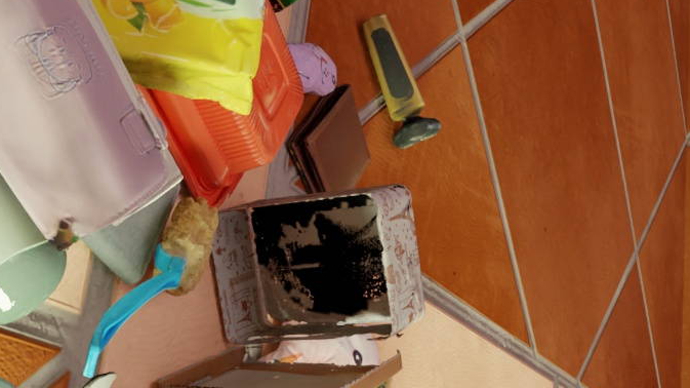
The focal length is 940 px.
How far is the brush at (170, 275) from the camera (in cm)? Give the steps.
Edge pixels: (207, 203), (92, 377)
True size across the line of sight ≈ 15.6 cm
Size in the image = √((207 - 92)² + (377 - 203)²) = 209 px
Depth = focal length × true size / size in the image = 940 × 15.6 / 209 = 70.2 cm
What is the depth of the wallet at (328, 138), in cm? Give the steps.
Edge pixels: (320, 97), (347, 191)
True size across the line of sight ≈ 10.6 cm
Size in the image = √((347 - 320)² + (191 - 97)²) = 98 px
Depth = focal length × true size / size in the image = 940 × 10.6 / 98 = 101.7 cm
